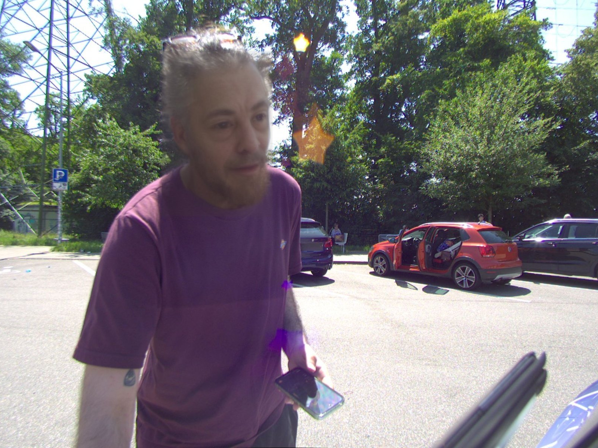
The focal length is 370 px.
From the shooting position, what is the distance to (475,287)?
8101mm

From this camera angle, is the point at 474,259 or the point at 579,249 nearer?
the point at 474,259

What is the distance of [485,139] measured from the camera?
15245mm

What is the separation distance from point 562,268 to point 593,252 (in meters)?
0.73

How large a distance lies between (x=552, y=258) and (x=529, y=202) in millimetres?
9221

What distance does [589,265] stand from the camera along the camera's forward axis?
8748 millimetres

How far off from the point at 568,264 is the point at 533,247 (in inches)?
32.1

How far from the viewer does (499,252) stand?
8041mm

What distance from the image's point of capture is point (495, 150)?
18019 millimetres

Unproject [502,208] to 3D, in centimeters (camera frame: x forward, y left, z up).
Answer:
(2155, -1277, 88)

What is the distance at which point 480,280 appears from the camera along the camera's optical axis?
8.06 meters

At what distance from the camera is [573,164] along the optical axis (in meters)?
19.5

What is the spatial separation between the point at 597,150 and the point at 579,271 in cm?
1552

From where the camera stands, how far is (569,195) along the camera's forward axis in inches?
788

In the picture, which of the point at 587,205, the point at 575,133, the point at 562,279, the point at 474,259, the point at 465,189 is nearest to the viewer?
the point at 474,259

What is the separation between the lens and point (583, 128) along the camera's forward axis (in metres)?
21.0

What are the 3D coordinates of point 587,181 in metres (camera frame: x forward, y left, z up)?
(19.37, -15.99, 2.17)

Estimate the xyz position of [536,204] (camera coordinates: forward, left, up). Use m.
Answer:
(20.93, -14.34, 1.07)

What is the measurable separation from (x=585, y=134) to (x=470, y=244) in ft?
63.7

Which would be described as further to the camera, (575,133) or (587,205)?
(575,133)

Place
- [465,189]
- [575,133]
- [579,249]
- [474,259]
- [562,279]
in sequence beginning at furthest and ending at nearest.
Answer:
[575,133]
[465,189]
[562,279]
[579,249]
[474,259]

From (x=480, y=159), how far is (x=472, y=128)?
1810mm
